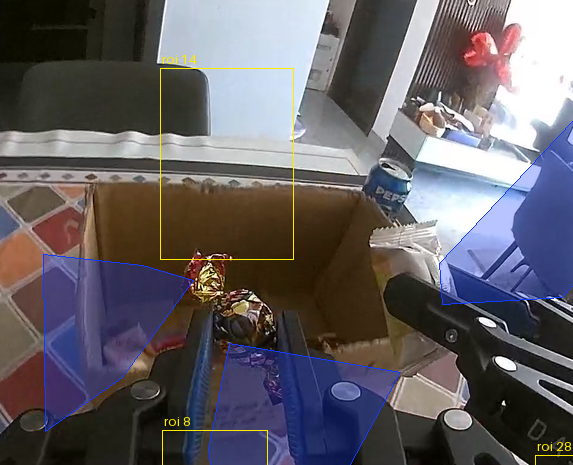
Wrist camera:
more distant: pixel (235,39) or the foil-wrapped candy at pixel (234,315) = Pixel (235,39)
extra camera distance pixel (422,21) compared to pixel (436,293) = 205.9 centimeters
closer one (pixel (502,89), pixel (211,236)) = Pixel (211,236)
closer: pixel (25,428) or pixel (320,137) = Pixel (25,428)
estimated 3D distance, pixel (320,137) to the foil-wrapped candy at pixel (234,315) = 265.5 centimeters
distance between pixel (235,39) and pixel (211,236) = 117.5 centimeters
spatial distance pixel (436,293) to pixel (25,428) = 13.3 centimeters
